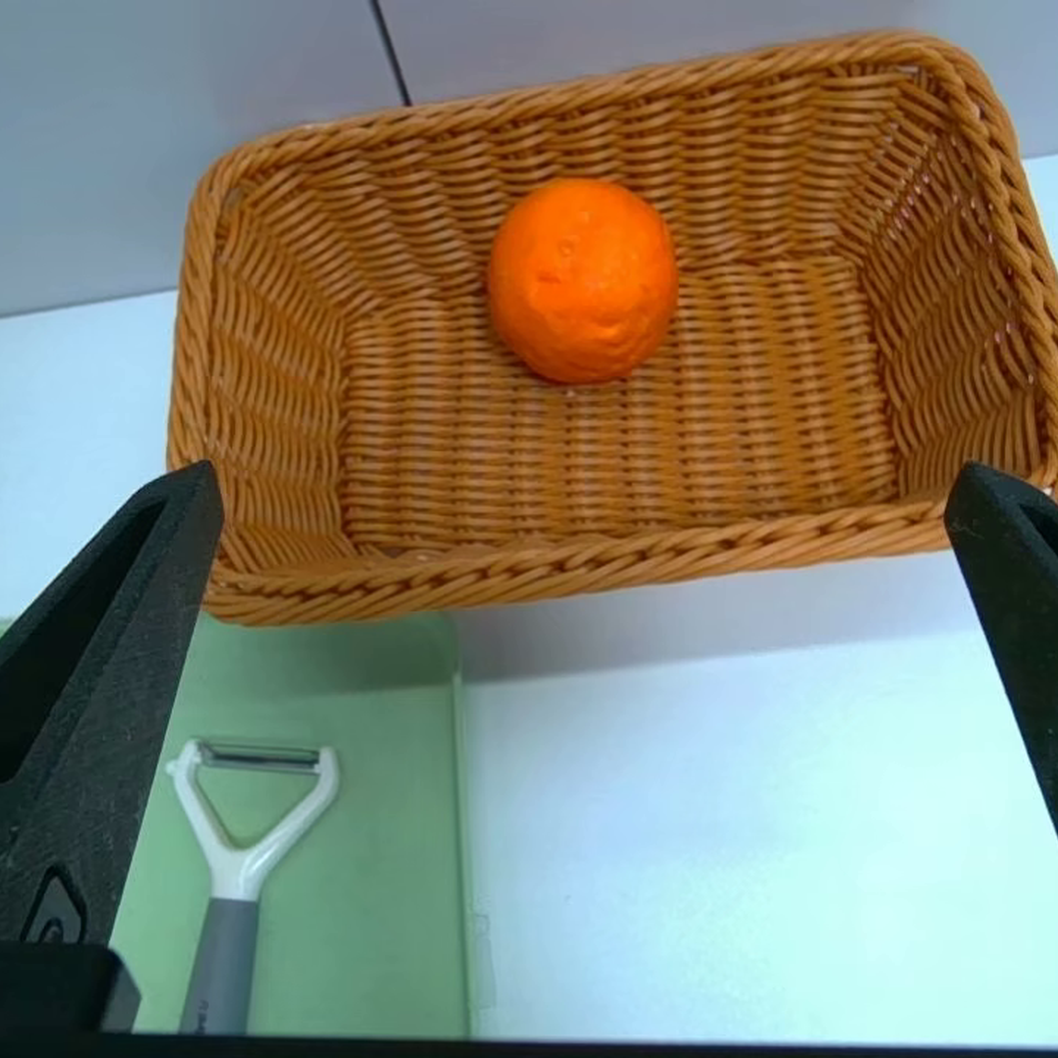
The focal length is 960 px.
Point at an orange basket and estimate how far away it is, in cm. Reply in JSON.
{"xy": [441, 482], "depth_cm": 39.2}
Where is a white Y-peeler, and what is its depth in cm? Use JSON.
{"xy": [238, 864], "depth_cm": 35.0}
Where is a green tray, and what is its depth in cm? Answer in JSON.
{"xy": [350, 685], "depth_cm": 38.2}
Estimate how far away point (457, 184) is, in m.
0.379
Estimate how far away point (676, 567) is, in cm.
28.9
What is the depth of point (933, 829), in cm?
33.1
